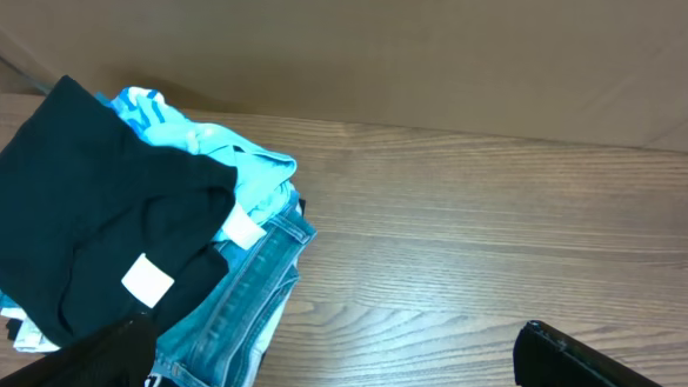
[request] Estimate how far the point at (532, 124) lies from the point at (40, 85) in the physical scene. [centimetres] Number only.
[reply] 68.5
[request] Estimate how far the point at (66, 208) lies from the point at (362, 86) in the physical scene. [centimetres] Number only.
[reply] 32.8
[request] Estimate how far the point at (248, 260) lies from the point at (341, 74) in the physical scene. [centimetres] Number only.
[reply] 23.8
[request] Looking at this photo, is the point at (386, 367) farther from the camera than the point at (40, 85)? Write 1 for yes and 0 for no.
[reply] 0
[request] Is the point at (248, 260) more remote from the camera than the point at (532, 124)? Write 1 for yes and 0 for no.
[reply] 0
